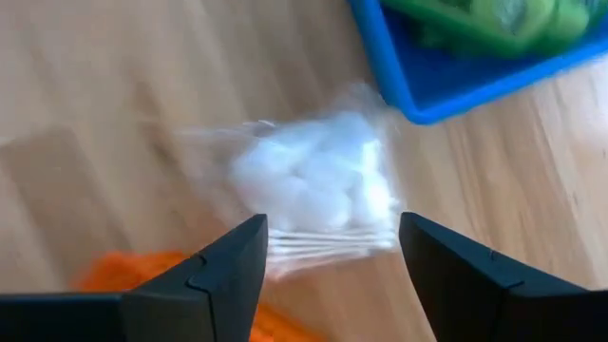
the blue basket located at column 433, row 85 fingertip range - 4 inches.
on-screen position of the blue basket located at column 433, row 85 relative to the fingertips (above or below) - Above.
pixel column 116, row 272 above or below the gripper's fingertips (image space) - Below.
